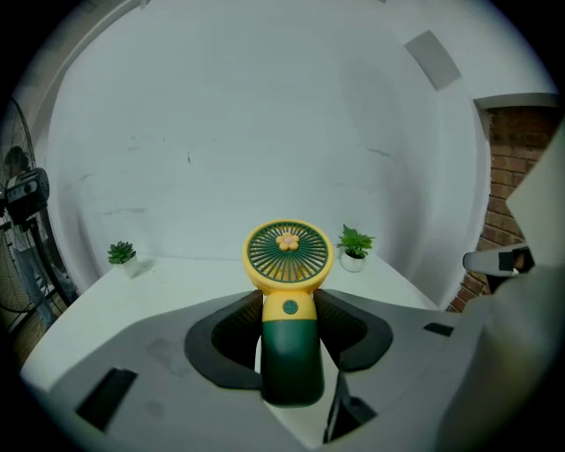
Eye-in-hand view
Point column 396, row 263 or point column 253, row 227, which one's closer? Should be point column 253, row 227.
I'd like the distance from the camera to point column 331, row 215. It's 12.4 inches away.
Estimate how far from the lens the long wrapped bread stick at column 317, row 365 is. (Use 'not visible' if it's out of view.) not visible
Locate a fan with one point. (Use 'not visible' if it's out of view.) column 289, row 264
